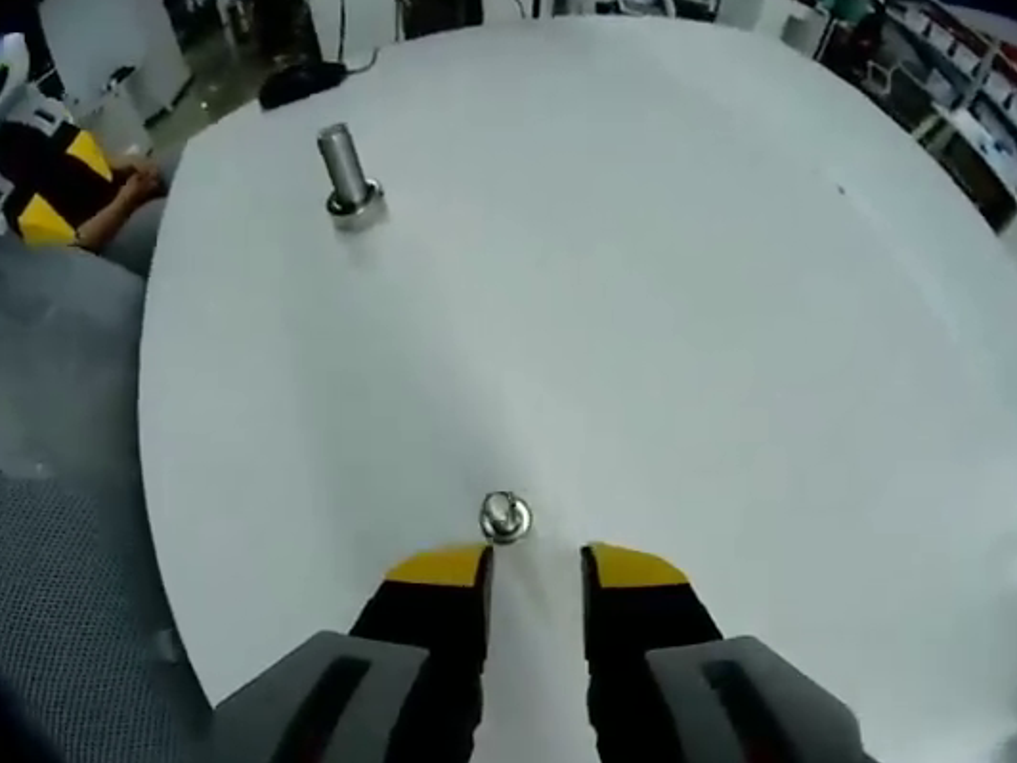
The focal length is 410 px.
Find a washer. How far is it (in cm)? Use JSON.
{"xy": [505, 519], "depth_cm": 15.6}
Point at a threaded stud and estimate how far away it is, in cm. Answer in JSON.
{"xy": [345, 169], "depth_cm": 19.3}
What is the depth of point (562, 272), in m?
0.211
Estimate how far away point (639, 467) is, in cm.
16.6
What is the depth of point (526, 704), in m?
0.121
